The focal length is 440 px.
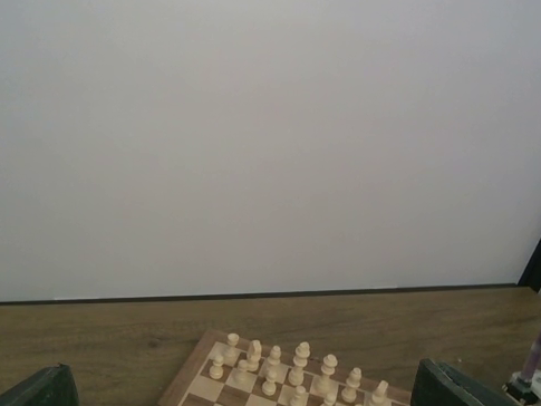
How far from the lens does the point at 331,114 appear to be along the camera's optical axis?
0.64m

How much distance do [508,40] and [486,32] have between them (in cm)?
4.3

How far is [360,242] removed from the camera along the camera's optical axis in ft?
2.47

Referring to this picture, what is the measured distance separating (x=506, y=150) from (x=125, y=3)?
2.100 ft

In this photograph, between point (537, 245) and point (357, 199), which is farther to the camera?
point (537, 245)

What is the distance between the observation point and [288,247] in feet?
2.33

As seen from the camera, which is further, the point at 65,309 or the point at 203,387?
the point at 65,309

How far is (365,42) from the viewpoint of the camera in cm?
61.1

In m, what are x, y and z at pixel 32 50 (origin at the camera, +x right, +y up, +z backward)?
(-0.270, 0.173, -0.489)

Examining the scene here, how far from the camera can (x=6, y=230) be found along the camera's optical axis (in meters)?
0.56

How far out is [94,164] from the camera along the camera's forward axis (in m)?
0.56

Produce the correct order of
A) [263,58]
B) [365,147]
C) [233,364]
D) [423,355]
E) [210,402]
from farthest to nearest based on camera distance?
[365,147]
[423,355]
[263,58]
[233,364]
[210,402]

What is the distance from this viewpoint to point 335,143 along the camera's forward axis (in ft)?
2.16

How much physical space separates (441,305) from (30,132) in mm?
686

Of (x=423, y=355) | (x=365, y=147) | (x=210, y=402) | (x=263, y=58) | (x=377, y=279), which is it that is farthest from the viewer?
(x=377, y=279)

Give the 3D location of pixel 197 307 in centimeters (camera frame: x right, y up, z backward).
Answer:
(-10.8, -15.5, -63.6)

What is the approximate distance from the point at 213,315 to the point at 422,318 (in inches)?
13.40

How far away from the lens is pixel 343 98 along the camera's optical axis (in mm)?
634

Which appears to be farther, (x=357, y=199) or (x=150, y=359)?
(x=357, y=199)

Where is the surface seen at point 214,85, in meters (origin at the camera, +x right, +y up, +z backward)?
(-0.073, 0.151, -0.570)

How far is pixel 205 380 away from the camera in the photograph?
0.47 meters

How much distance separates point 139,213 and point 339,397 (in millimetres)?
356

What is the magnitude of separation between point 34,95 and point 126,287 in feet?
0.98
